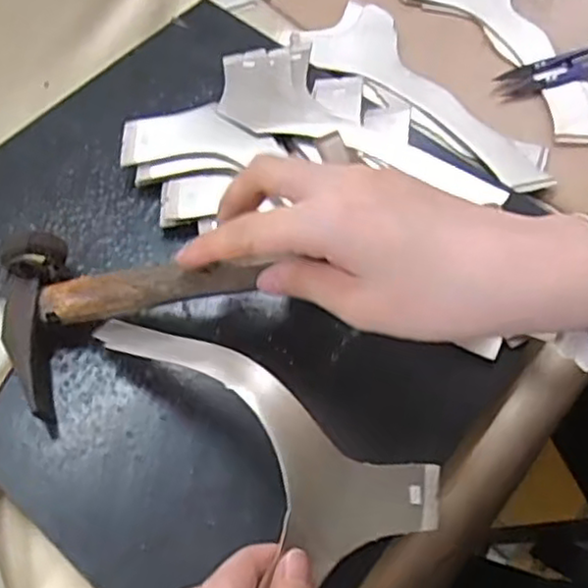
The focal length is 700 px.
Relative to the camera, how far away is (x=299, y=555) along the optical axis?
0.875 ft

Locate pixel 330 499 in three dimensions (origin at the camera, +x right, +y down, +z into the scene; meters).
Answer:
(0.015, 0.084, 0.290)

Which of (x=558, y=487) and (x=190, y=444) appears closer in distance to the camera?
(x=190, y=444)

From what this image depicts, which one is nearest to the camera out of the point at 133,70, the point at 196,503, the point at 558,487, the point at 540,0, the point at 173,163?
the point at 196,503

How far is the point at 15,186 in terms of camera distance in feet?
1.263

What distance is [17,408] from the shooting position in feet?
1.080

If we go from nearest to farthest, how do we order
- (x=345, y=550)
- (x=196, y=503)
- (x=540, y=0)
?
(x=345, y=550) → (x=196, y=503) → (x=540, y=0)

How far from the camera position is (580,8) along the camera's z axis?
0.515 metres

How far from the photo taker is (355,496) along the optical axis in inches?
11.68

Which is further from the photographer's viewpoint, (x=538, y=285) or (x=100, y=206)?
(x=100, y=206)

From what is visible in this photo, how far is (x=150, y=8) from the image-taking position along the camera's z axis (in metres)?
0.494

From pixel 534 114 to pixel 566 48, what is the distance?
0.075m

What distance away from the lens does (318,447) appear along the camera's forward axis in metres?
0.293

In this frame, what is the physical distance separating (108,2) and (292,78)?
174 mm

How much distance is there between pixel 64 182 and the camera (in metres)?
0.391

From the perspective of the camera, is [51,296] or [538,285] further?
[51,296]

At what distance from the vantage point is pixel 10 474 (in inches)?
12.48

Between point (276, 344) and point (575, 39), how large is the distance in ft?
1.093

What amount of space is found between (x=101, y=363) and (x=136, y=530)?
80mm

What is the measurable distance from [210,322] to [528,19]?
33.8 cm

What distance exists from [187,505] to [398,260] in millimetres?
147

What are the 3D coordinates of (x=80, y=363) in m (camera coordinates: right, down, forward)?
(-0.104, 0.034, 0.340)

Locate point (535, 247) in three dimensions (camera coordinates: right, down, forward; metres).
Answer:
(0.089, -0.017, 0.260)
